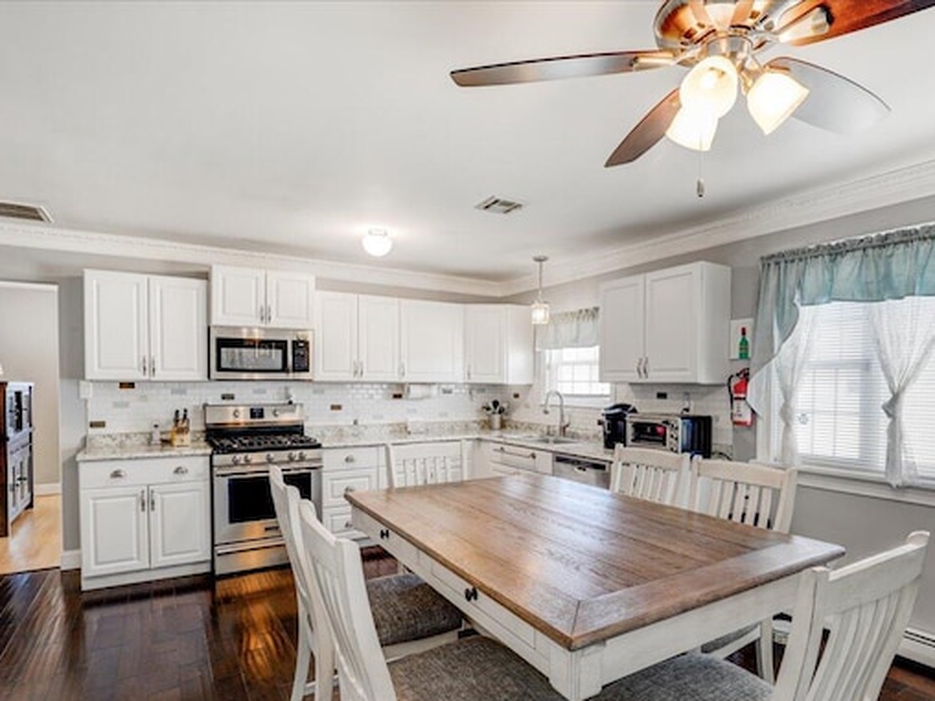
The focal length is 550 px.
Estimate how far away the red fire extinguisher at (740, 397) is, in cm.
342.0
